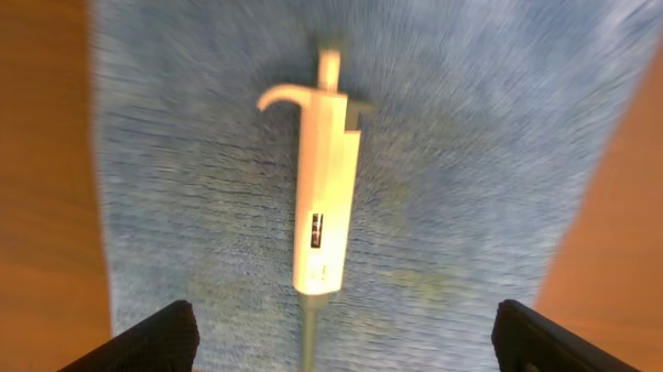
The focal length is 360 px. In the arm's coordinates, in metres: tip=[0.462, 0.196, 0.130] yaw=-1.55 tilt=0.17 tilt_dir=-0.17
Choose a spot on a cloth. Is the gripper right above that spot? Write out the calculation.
Cloth: pixel (488, 157)
Spot straight below the gripper: (343, 193)
Error right in the picture ≈ 0.087 m
Error up in the picture ≈ 0.018 m
Picture right, in the arm's axes = (cos(yaw), sin(yaw)) = (cos(-1.55), sin(-1.55)) = (0.021, -1.000)
Picture up, in the arm's axes = (-sin(yaw), cos(yaw)) = (1.000, 0.021)
Move = error right × picture right + error up × picture up = 0.087 × (0.021, -1.000) + 0.018 × (1.000, 0.021) = (0.020, -0.087) m
Goal = tip + move = (0.462, 0.196) + (0.020, -0.087) = (0.482, 0.109) m
Distance to move = √(0.020² + (-0.087)²) = 0.089 m
Lined up (within 0.02 m)? 0.089 ≥ 0.02, so no
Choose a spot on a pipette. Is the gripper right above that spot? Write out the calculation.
Pipette: pixel (325, 196)
Spot straight below the gripper: (343, 193)
Error right in the picture ≈ -0.011 m
Error up in the picture ≈ -0.001 m
Picture right, in the arm's axes = (cos(yaw), sin(yaw)) = (cos(-1.55), sin(-1.55)) = (0.021, -1.000)
Picture up, in the arm's axes = (-sin(yaw), cos(yaw)) = (1.000, 0.021)
Move = error right × picture right + error up × picture up = -0.011 × (0.021, -1.000) + (-0.001) × (1.000, 0.021) = (-0.001, 0.011) m
Goal = tip + move = (0.462, 0.196) + (-0.001, 0.011) = (0.461, 0.207) m
Distance to move = √((-0.001)² + 0.011²) = 0.011 m
Lined up (within 0.02 m)? 0.011 < 0.02, so yes
